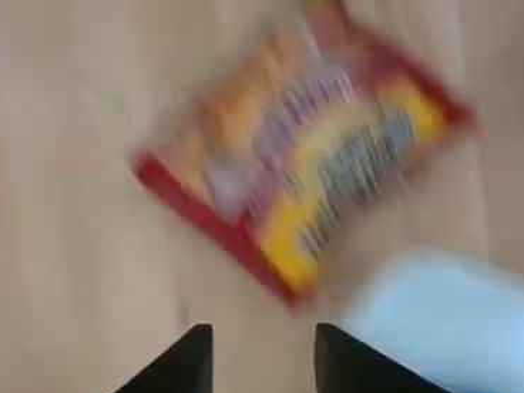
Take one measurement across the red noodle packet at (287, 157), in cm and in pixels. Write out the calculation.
Actual span ≈ 15.1 cm
Edges: (211, 238), (394, 44)
Apparent span = √((394 - 211)² + (238 - 44)²) = 267 px
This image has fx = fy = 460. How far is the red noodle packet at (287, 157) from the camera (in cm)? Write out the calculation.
Distance = focal length · actual span / apparent span = 460 · 15.1 / 267 = 26.0 cm
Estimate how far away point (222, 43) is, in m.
0.281
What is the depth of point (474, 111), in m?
0.271
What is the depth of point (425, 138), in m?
0.255
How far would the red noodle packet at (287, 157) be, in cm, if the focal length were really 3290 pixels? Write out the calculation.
Distance = focal length · actual span / apparent span = 3290 · 15.1 / 267 = 186.1 cm
